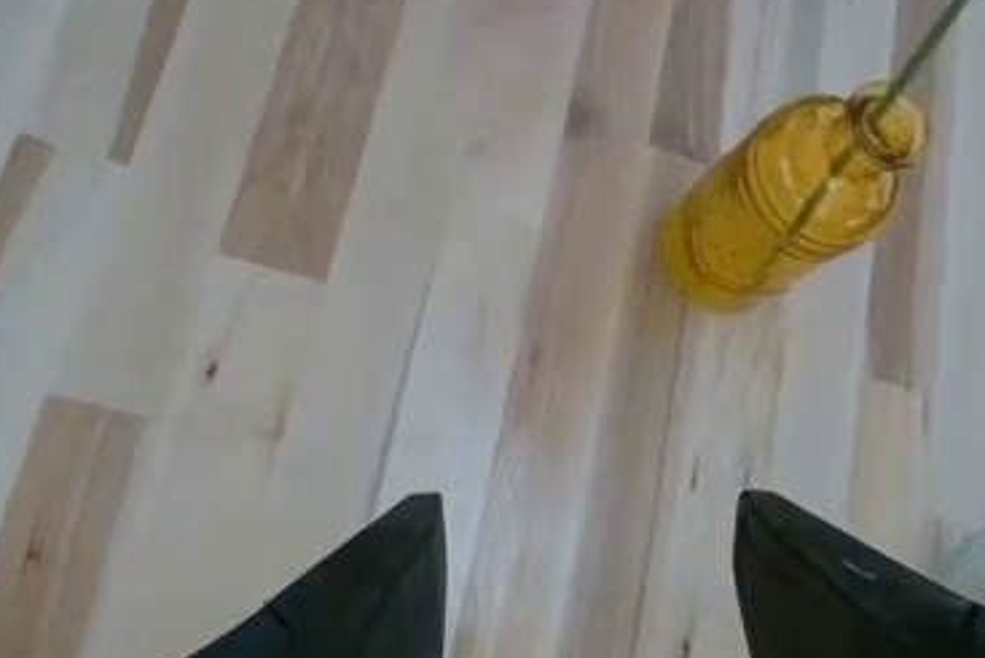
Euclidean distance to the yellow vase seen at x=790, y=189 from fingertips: 10 in
